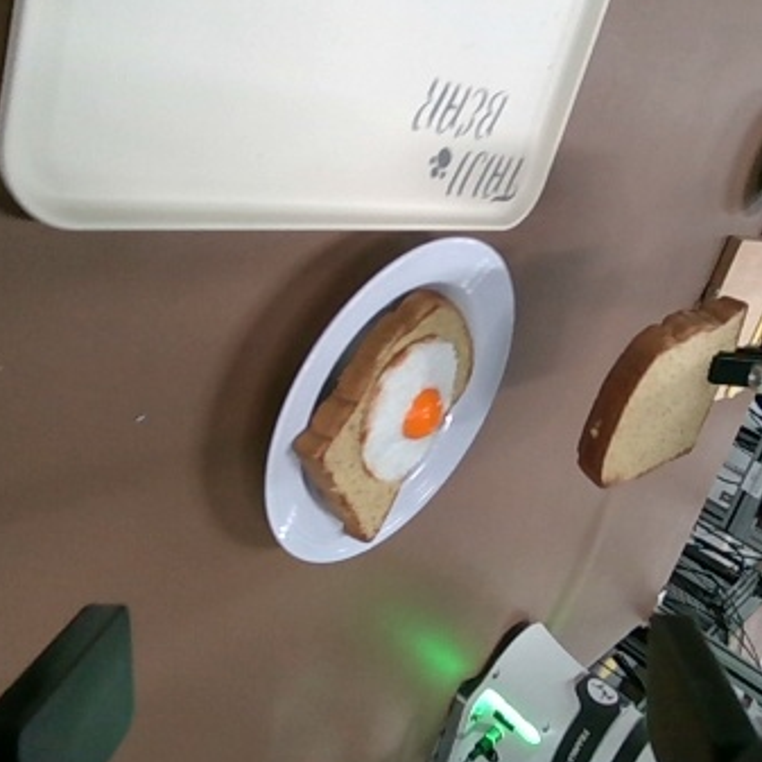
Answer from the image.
1. Sideways distance, fingertips to the slice seen at x=351, y=435? Reply in plain English.
It's 42 millimeters left.
2. how far sideways is the plate seen at x=462, y=270 from the tool tip
Reply in plain English.
Should be 20 millimeters right.
3. Would moving the gripper 200 millimeters in its pointing direction leave it still before the plate seen at x=462, y=270?
yes
4. Current distance from fingertips to the fried egg? Reply in plain English.
Looks like 343 millimeters.
5. Compute the depth of the slice seen at x=351, y=435 in camera coordinates. Reply in plain English.
483 millimeters.
